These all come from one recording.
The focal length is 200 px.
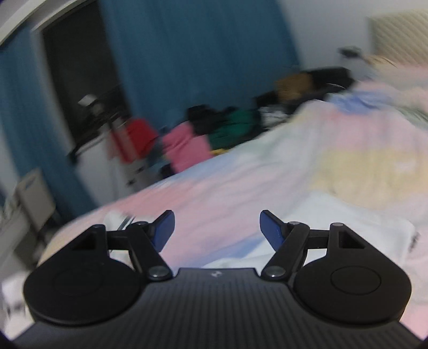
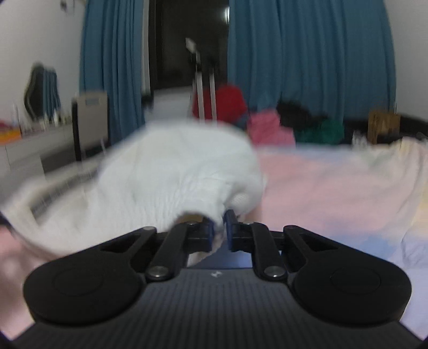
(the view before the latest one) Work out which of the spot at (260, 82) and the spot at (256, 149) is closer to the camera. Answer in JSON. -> {"result": "spot at (256, 149)"}
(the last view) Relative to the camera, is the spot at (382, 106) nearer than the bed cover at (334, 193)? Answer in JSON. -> {"result": false}
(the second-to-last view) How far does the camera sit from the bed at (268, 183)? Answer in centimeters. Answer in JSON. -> {"result_cm": 46}
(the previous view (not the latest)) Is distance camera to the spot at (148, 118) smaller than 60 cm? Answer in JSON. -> {"result": false}
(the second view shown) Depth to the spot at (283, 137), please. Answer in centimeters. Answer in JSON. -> {"result_cm": 119}
